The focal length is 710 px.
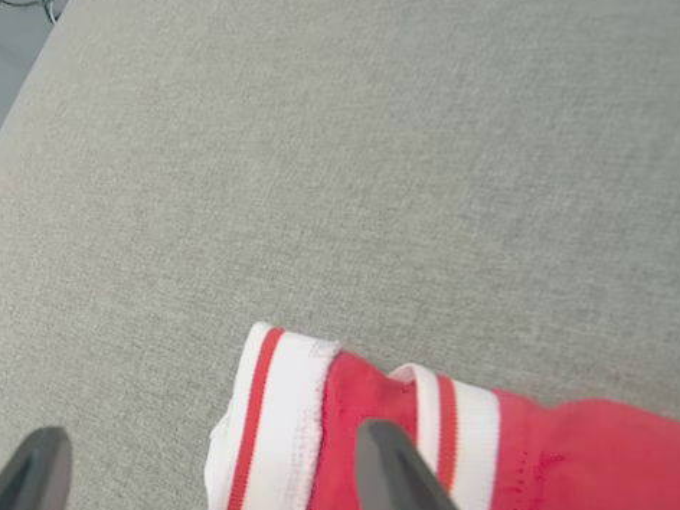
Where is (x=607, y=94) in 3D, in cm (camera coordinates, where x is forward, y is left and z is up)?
(19.3, -6.2, 3.7)

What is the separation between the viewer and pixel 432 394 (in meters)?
0.15

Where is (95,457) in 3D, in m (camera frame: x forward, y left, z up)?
(0.252, 0.093, -0.076)

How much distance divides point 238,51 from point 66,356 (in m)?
0.15

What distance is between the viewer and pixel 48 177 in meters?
0.36

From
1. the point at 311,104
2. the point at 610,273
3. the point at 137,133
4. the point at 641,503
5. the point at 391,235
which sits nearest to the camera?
the point at 641,503

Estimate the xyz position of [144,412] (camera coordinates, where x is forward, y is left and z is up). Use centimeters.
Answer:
(24.4, 7.0, -5.6)

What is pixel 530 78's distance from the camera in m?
0.21

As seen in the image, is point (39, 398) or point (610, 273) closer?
point (610, 273)

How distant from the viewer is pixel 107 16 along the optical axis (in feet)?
1.33

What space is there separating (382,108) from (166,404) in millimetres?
121

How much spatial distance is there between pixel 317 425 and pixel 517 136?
0.318 ft

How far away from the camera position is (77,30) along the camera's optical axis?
42.6cm

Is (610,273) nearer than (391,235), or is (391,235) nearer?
(610,273)

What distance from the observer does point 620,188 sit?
0.583ft

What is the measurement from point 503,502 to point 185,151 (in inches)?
8.46

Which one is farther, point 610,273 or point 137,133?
point 137,133

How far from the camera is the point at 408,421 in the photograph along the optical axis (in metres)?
0.14

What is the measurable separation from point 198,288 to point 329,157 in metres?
0.07

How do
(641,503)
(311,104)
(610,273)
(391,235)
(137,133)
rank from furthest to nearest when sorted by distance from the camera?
(137,133) > (311,104) > (391,235) > (610,273) > (641,503)

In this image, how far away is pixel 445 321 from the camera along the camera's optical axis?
18.6 cm

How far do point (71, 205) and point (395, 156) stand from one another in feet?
0.61

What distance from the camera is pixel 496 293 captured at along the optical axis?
0.595 ft
